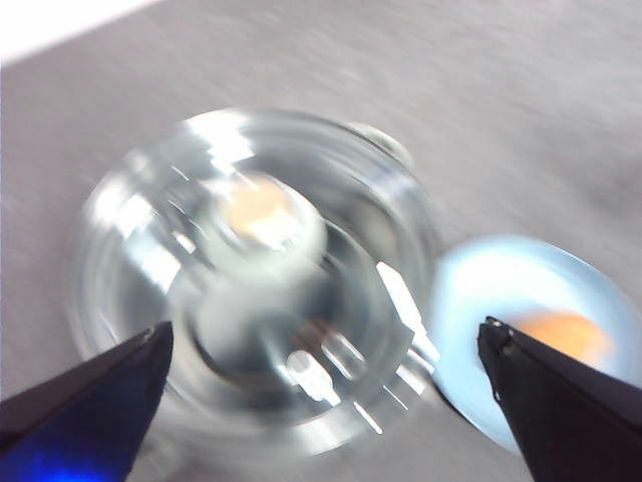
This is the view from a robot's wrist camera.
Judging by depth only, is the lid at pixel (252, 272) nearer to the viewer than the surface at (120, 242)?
yes

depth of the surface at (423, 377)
around 301 millimeters

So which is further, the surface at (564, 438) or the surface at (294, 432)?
the surface at (294, 432)

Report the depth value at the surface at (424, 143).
around 536 millimeters

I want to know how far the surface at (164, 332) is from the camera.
around 122 millimeters

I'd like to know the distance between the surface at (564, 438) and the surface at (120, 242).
around 291 millimeters

